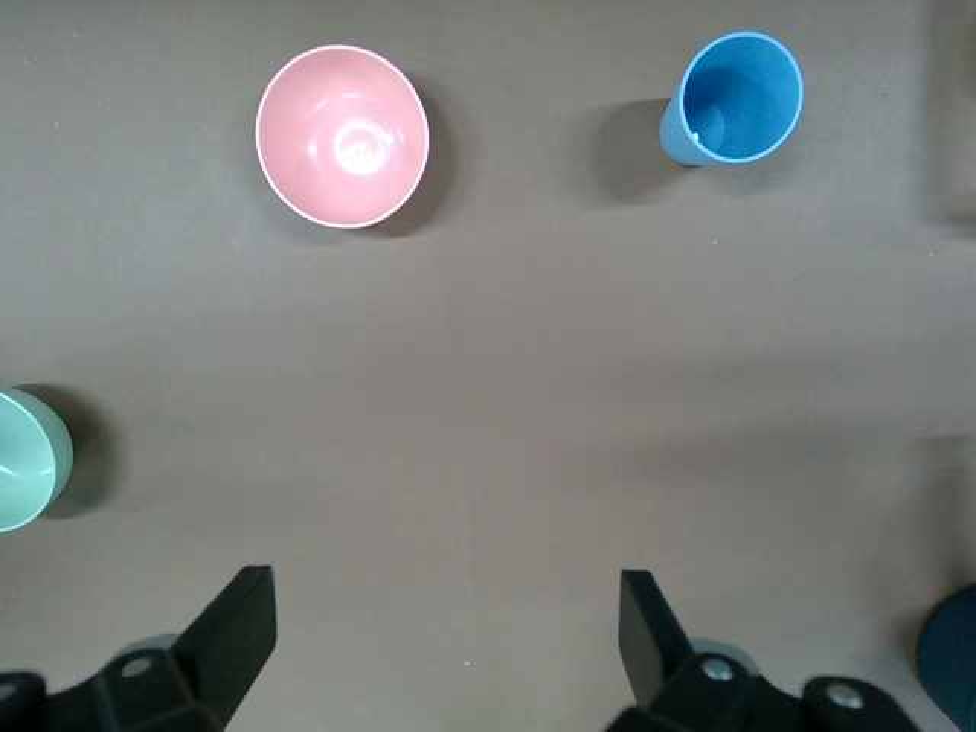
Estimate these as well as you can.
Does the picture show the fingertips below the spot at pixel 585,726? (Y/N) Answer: N.
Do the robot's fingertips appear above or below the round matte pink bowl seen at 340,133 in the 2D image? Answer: Below.
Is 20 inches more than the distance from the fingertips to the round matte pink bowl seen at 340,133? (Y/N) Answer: Y.
